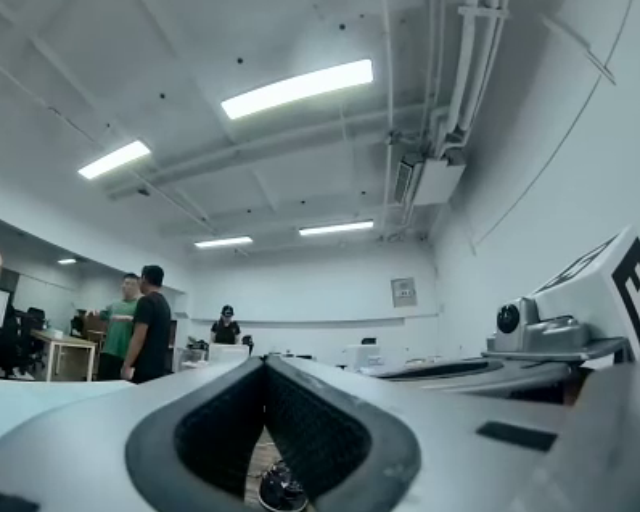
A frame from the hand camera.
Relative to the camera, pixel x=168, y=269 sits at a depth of 4.9 m.
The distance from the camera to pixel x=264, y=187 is 3.7 m.
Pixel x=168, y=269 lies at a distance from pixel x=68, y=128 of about 3.7 m.
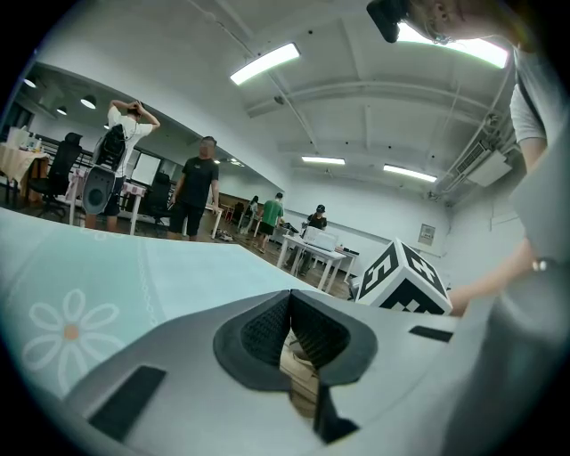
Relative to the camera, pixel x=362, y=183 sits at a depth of 3.9 m.
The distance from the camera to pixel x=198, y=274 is 0.3 m.
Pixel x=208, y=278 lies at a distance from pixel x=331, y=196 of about 4.5 m.
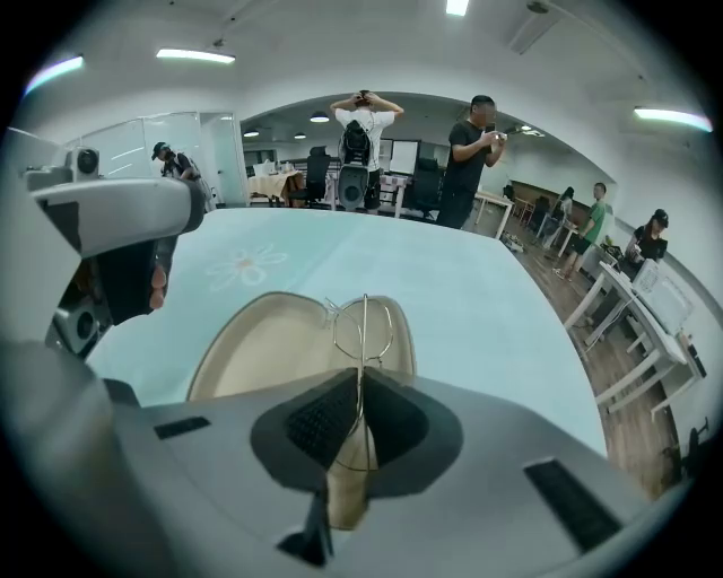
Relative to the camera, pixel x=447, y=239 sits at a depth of 0.4 m.
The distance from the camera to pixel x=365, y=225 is 0.4 m.
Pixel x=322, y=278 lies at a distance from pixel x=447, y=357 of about 0.2 m.
